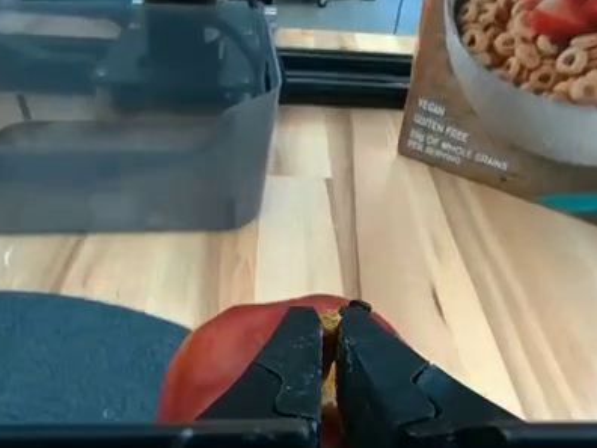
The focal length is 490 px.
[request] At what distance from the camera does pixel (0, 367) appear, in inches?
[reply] The depth is 7.6 inches.
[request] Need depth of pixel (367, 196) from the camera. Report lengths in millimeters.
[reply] Maybe 311 millimeters.
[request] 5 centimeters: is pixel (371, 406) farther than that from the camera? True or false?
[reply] true
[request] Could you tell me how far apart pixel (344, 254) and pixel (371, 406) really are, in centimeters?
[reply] Roughly 19.8 centimeters.
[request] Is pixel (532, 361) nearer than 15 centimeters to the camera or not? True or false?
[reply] false
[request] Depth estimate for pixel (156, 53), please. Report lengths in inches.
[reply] Approximately 13.4 inches.
